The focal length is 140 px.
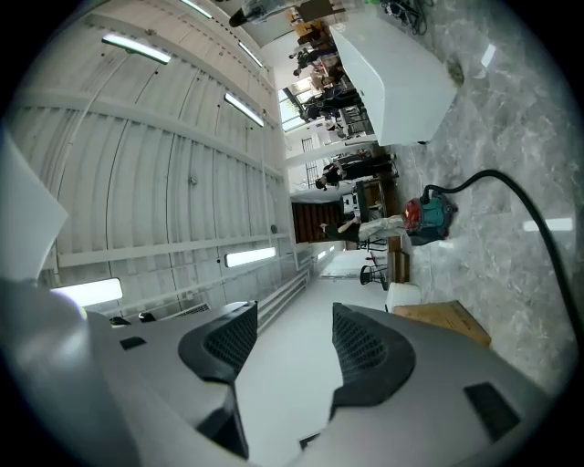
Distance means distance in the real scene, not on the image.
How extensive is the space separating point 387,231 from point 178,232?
3.090 metres

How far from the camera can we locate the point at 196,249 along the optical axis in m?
1.665

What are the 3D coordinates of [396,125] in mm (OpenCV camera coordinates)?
(830, -896, 785)

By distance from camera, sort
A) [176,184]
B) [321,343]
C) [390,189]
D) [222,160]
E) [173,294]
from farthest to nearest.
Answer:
[390,189]
[222,160]
[321,343]
[176,184]
[173,294]

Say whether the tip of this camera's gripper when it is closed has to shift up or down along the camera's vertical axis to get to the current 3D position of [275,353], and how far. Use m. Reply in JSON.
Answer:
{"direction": "down", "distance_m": 1.640}

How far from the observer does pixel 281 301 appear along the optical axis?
2866mm

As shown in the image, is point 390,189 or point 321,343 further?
point 390,189

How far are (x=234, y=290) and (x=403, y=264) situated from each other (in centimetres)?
309.4

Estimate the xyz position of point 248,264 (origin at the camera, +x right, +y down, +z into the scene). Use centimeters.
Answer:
(-85.7, 55.6, 249.0)

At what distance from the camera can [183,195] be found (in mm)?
1530

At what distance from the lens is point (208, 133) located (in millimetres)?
1657

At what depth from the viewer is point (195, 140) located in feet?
5.270

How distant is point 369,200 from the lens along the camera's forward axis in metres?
2.878

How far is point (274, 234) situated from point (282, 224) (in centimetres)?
76.5

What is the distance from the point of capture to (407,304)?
5.085ft

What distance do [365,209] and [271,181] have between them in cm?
241.9

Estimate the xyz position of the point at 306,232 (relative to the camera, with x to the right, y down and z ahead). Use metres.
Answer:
(0.376, -0.105, 4.351)

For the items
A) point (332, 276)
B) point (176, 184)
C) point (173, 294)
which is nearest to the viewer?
point (173, 294)

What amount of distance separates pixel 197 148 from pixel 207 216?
1119 mm

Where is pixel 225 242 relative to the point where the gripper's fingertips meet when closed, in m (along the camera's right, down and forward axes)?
(-1.019, 0.048, 1.835)

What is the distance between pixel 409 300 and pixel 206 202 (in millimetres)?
3340

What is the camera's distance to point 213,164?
1.973 metres

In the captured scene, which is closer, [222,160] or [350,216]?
[222,160]

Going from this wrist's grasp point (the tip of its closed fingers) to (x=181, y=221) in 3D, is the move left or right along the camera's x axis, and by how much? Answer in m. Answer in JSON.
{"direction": "left", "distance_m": 1.458}

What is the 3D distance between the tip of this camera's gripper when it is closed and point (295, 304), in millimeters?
3347

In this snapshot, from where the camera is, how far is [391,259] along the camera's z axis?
2602 millimetres
